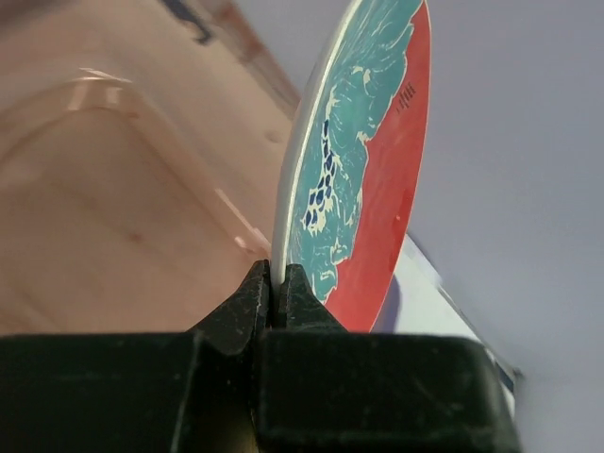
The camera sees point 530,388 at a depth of 0.913 m.
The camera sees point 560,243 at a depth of 0.603 m.
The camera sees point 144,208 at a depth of 0.401 m.
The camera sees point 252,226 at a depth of 0.488 m.
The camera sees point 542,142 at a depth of 0.499 m.
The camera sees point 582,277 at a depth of 0.635 m.
